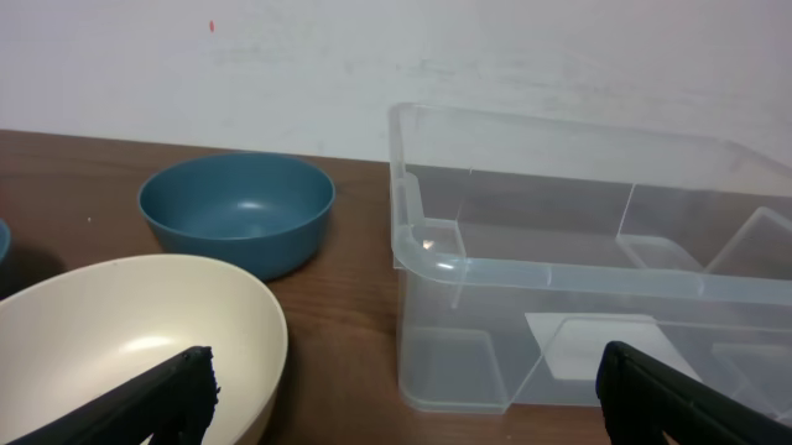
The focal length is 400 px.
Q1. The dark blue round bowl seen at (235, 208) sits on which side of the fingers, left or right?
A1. left

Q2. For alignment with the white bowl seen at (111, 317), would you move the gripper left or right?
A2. left

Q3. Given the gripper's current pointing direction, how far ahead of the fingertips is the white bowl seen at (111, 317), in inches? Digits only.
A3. 5.7

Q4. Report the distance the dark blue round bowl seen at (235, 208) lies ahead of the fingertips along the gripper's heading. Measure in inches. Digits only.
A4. 12.7

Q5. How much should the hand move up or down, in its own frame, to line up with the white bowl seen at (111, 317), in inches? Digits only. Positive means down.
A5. 4.1

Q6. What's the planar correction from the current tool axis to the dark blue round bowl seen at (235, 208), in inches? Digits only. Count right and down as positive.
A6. (-6.9, 4.0)

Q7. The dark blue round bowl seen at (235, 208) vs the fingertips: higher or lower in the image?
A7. higher

